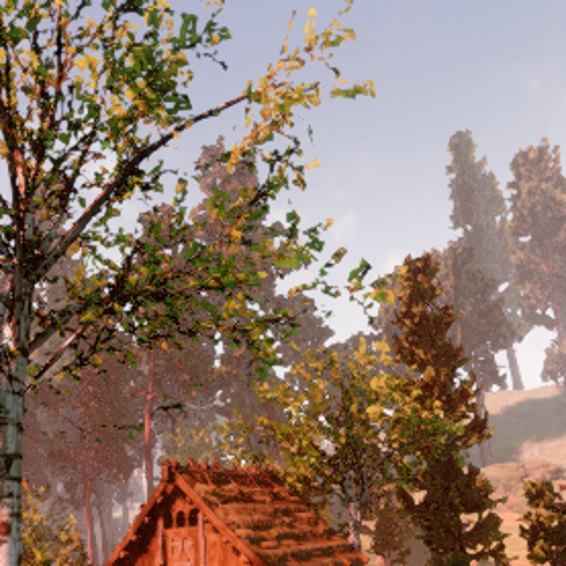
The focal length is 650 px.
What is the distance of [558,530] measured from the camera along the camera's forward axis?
93.3 feet

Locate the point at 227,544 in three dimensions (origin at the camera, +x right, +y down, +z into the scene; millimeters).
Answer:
(-2135, 10113, 23723)

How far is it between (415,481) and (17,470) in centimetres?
3440

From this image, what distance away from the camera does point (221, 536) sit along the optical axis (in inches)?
943

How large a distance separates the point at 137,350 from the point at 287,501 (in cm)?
4959

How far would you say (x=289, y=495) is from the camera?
30.6 meters

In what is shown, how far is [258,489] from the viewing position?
1127 inches

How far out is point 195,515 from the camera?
2880 centimetres

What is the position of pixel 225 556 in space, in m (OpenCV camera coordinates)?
(-2.21, 10.56, 23.61)

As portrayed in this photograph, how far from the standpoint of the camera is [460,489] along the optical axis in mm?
33857

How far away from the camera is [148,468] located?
71.2 meters

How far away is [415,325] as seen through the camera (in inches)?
1788

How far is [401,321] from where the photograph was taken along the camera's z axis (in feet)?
153

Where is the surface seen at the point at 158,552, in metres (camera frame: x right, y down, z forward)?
(-5.06, 11.01, 24.95)
